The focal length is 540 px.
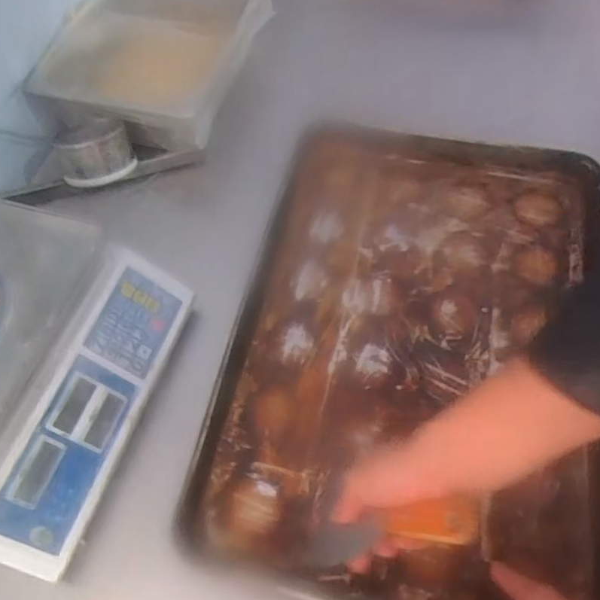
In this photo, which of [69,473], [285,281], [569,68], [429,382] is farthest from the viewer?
[569,68]

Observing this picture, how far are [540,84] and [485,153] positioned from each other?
2.781ft

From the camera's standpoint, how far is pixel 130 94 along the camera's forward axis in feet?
2.771

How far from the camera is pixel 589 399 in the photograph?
1.200 feet

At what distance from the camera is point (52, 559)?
1.590ft

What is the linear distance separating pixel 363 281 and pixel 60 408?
388 mm

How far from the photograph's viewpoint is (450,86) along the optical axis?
1.462 metres

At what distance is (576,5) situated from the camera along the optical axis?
127.5 cm

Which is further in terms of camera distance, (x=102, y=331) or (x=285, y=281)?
(x=285, y=281)

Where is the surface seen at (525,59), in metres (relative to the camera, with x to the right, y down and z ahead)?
(0.552, -0.593, 1.384)

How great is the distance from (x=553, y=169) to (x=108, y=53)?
683 mm

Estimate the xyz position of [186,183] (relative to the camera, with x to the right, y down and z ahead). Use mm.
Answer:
(-172, -176, 809)

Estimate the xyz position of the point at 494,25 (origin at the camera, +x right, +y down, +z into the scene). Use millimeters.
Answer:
(444, -627, 1283)

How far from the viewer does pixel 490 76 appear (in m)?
1.435

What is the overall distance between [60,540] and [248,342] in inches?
11.26

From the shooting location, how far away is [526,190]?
0.792 meters

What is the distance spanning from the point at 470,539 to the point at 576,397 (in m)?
0.128

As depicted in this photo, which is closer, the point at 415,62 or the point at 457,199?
the point at 457,199

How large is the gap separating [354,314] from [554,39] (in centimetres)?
107.3

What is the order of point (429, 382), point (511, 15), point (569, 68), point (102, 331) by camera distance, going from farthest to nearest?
point (569, 68) > point (511, 15) > point (429, 382) > point (102, 331)

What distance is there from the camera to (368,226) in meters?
0.741

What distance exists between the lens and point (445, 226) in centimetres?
74.7
